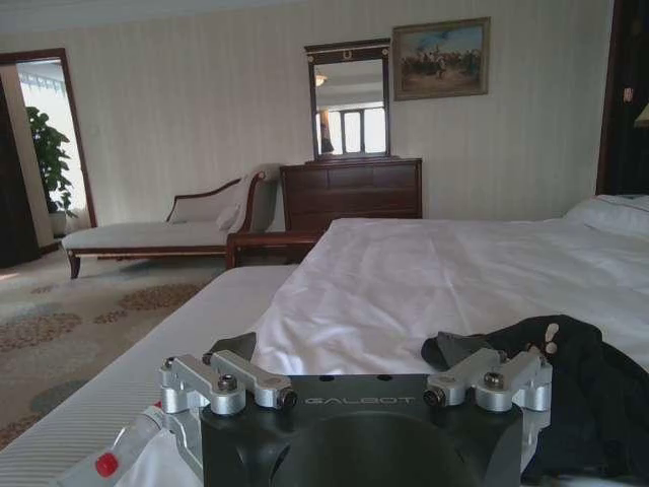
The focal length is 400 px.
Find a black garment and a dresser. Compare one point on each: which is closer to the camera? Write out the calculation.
Black garment: at (595, 435), depth ≈ 36.7 cm
Dresser: at (359, 188), depth ≈ 326.8 cm
Depths: 36.7 < 326.8
Answer: black garment
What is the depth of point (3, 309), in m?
2.769
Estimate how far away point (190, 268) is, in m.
3.626
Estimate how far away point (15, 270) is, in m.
3.843
